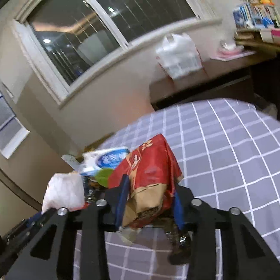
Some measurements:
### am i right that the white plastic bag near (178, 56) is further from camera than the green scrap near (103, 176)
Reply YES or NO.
YES.

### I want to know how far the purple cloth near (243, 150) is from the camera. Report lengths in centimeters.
14.6 centimeters.

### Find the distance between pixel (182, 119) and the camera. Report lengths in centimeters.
28.3 centimeters.

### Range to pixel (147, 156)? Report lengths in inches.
4.8 inches.

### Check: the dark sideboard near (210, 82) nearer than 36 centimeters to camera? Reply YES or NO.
NO.

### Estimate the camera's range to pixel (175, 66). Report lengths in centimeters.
69.2 centimeters.

